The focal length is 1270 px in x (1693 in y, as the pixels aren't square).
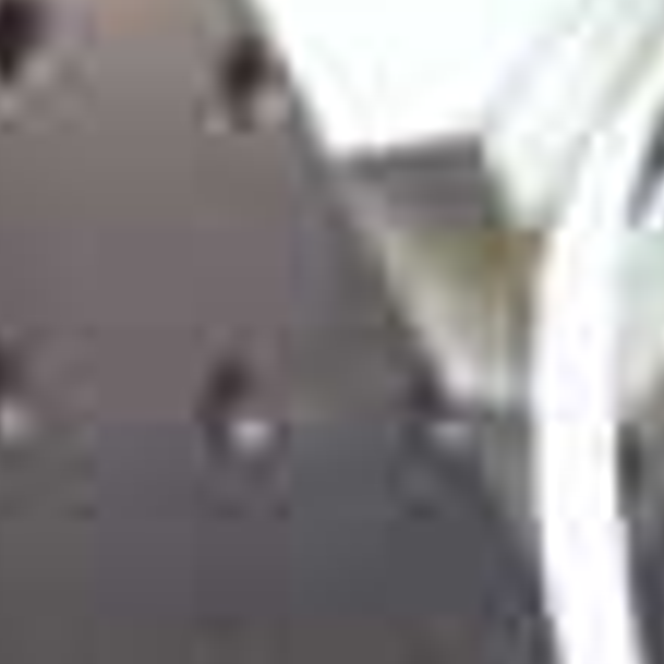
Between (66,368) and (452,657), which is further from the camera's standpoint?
(452,657)

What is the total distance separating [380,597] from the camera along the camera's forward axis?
0.136 metres

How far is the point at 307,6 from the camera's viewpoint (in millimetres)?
126

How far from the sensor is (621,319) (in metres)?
0.116

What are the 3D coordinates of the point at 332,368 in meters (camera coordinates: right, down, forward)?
(0.000, 0.003, 0.132)

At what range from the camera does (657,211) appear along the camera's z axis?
0.389 ft

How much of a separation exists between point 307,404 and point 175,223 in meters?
0.020

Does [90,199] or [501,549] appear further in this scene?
[501,549]

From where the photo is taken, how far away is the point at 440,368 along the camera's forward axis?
0.136 meters

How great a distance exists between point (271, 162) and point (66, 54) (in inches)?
0.91

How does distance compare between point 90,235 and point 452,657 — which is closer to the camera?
point 90,235

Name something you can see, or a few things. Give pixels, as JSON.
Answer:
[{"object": "cable", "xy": [597, 609]}]

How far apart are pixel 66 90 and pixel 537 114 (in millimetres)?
44

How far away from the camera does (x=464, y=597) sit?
0.142 meters

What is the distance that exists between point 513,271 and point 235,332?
0.032 metres

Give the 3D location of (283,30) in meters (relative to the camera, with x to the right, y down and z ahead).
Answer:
(-0.005, -0.022, 0.124)

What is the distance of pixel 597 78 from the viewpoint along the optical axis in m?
0.113

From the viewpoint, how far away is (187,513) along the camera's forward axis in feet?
0.410
